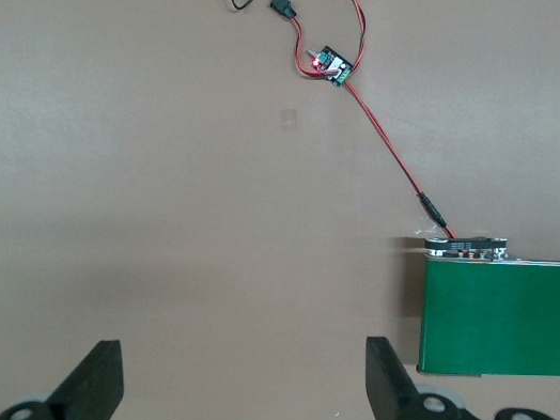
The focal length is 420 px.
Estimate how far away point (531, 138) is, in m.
0.594
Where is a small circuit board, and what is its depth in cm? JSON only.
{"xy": [325, 61], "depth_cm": 56.8}
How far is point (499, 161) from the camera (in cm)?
59.5
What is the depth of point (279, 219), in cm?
59.1
